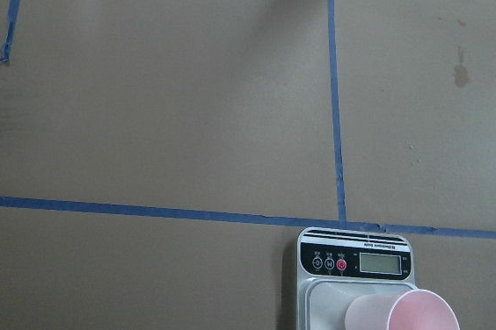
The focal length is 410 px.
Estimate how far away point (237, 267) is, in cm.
44.7
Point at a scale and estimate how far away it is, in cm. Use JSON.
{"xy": [344, 265], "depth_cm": 46.0}
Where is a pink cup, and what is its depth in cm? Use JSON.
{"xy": [412, 323], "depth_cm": 40.8}
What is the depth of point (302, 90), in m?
0.527
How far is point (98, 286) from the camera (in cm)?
40.6
